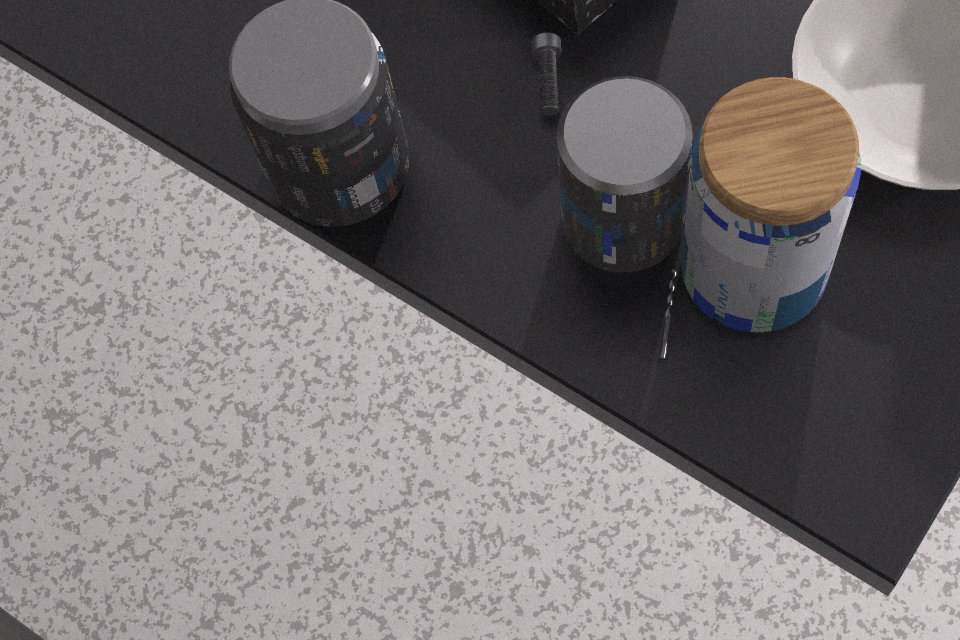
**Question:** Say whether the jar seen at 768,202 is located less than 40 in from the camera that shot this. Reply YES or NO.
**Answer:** YES

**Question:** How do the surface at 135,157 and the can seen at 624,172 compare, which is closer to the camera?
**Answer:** can seen at 624,172

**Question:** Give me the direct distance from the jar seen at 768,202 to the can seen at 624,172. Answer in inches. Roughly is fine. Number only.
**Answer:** 4

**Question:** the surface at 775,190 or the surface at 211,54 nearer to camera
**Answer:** surface at 775,190

